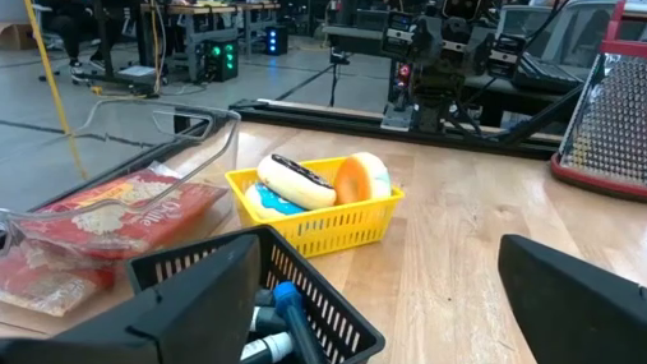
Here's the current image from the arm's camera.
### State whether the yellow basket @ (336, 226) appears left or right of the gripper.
Left.

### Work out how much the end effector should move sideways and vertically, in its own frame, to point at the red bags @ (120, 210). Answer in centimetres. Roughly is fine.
Shift 21 centimetres left and 10 centimetres down.

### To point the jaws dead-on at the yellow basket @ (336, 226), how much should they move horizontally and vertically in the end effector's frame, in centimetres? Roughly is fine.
Left 1 centimetre, then down 12 centimetres.

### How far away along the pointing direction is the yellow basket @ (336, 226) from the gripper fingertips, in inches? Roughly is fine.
10 inches.

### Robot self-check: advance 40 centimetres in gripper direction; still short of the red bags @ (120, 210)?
No.

